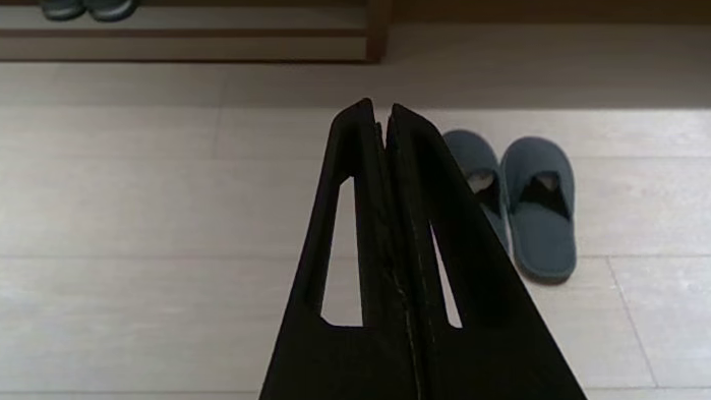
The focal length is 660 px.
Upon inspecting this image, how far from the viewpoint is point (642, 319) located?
0.880 meters

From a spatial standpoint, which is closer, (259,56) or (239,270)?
(239,270)

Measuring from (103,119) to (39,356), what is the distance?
435mm

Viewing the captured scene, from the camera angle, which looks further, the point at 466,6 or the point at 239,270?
the point at 466,6

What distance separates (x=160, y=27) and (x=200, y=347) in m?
0.610

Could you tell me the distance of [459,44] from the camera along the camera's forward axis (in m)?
1.266

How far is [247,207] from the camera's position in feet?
3.185

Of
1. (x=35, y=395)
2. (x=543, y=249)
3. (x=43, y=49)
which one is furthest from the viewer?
(x=43, y=49)

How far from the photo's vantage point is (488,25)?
4.308ft

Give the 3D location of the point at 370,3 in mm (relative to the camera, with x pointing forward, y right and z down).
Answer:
(1129, 24, -346)

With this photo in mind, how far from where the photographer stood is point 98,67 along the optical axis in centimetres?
117.0

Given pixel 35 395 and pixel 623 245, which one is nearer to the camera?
pixel 35 395

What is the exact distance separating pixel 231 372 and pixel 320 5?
2.312 feet

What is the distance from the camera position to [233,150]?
3.437ft

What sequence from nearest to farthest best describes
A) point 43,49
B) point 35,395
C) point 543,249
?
point 35,395
point 543,249
point 43,49

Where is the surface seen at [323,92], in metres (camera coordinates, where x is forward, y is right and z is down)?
(1.156, -0.059, -0.194)

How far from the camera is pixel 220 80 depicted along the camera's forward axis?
1160mm

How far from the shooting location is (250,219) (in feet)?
3.138

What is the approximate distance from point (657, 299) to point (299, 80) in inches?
26.39

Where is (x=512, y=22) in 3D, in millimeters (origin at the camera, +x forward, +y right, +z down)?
(1322, 316, -362)

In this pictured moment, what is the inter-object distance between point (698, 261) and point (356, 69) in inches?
25.00

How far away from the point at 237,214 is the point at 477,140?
390mm

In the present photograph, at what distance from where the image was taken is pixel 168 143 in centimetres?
105.0
